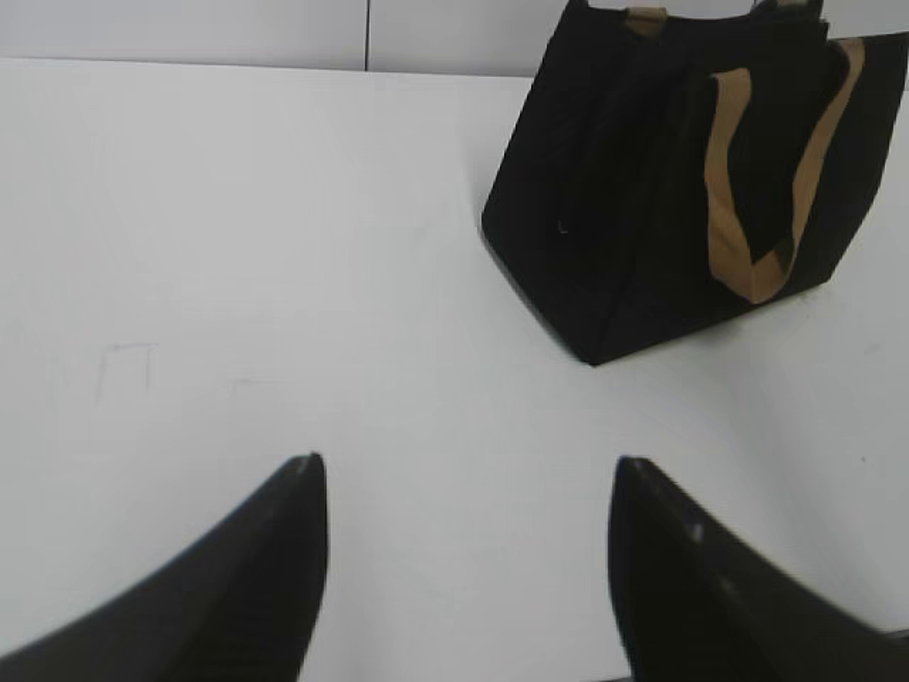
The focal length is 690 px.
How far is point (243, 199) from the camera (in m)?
0.47
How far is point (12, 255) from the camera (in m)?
0.42
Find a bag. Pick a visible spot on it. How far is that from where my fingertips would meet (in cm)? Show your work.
Where the fingertips would meet: at (471, 510), depth ≈ 12.0 cm
Bag: at (692, 166), depth ≈ 30.0 cm
Forward = object depth - fingertip depth = 30.0 - 12.0 = 18.0 cm
Right of the fingertips ≈ 9.8 cm
Down from the fingertips ≈ -9.9 cm
Straight-line distance = sqrt(forward^2 + right^2 + down^2) = sqrt(18.0^2 + 9.8^2 + (-9.9)^2) = 22.8 cm
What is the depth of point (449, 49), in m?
0.61
